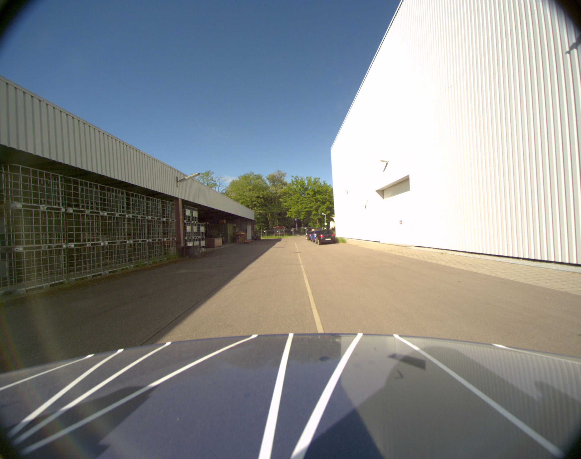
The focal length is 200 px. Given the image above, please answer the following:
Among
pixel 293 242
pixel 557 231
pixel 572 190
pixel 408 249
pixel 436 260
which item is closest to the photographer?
pixel 572 190

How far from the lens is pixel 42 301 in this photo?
5365mm

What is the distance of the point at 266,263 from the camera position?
10805mm

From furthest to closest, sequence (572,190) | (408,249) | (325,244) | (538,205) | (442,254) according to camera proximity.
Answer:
(325,244) → (408,249) → (442,254) → (538,205) → (572,190)

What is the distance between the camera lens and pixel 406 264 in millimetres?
8163

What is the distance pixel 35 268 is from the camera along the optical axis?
255 inches

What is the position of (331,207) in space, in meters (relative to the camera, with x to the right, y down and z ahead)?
(9.74, -5.87, 50.27)

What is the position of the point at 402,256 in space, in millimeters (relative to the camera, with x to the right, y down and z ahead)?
(5411, 1200, 9929)

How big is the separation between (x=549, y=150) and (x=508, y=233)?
8.41 feet

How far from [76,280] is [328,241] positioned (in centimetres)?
1649

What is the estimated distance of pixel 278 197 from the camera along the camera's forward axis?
63.6 m

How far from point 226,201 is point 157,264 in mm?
13125

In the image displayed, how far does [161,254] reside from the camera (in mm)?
11068

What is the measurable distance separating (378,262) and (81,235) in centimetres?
1188

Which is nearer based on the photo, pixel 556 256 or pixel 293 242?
pixel 556 256

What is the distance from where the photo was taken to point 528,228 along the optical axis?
6150 mm

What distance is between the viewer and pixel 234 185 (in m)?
49.7

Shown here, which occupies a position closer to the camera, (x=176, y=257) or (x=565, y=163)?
(x=565, y=163)

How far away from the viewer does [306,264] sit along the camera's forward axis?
10.2m

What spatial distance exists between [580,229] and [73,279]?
1520 cm

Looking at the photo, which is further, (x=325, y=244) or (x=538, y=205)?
(x=325, y=244)

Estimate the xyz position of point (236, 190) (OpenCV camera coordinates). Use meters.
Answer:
(-13.04, -9.73, 48.19)

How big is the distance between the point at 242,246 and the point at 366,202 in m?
14.0
